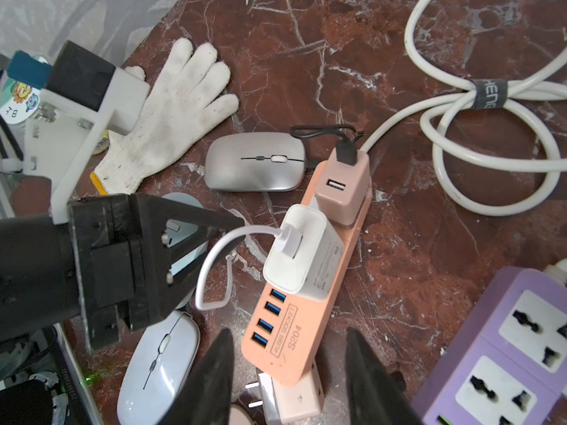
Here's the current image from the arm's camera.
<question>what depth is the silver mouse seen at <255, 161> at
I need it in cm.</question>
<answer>26.4 centimeters</answer>
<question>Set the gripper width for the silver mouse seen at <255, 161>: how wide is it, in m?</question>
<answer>0.056 meters</answer>
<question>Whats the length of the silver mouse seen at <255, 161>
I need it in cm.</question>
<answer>10.2 centimeters</answer>
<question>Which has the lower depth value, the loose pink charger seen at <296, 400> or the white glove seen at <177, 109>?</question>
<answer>The loose pink charger</answer>
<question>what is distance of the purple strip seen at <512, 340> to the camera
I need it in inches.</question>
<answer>7.0 inches</answer>
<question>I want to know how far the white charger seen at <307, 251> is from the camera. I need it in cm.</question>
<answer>15.2 centimeters</answer>
